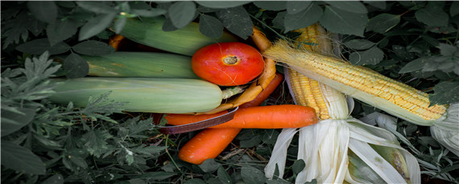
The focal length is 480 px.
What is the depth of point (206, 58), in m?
0.478
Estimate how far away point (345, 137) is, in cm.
51.7
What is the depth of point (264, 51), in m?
0.505
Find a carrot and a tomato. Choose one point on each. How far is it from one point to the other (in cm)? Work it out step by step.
Carrot: pixel (258, 118), depth ≈ 53.3 cm
Tomato: pixel (228, 63), depth ≈ 47.9 cm
Offset in the image plane ≈ 6.6 cm
Depth offset = 53.3 - 47.9 = 5.4 cm
Straight-line distance = √(offset in the image plane² + depth offset²) = √(6.6² + 5.4²) = 8.5 cm
